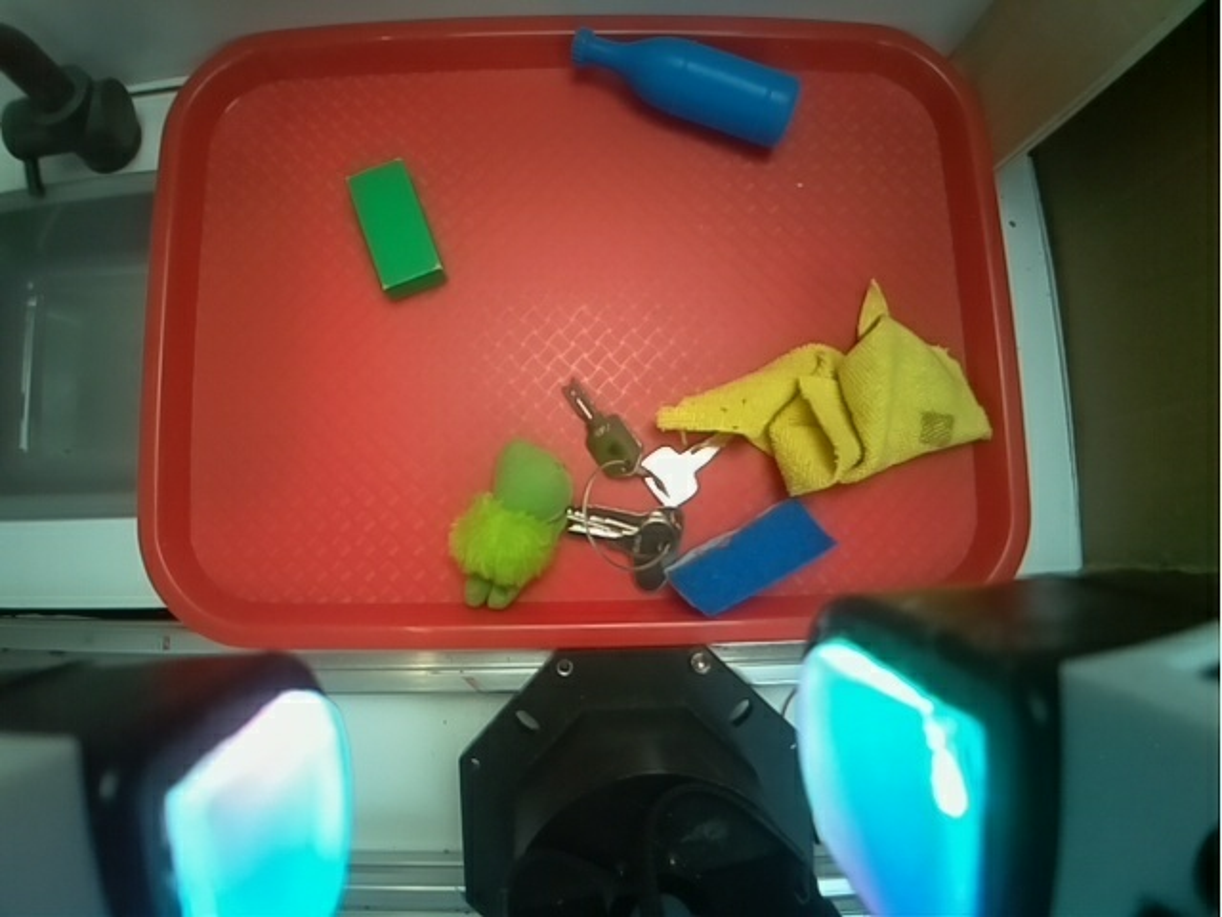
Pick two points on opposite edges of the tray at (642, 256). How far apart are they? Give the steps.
True span ≈ 42.3 cm
Edges: (147, 341), (1010, 322)
Span in pixels = √((1010 − 147)² + (341 − 322)²) = 863 px
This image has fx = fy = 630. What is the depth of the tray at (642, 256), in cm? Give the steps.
Depth = focal length × true span ÷ span in pixels = 630 × 42.3 ÷ 863 = 30.9 cm
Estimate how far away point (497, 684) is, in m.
0.304
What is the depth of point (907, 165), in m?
0.321
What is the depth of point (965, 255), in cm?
31.3
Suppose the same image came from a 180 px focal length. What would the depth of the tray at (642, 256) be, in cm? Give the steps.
Depth = focal length × true span ÷ span in pixels = 180 × 42.3 ÷ 863 = 8.8 cm
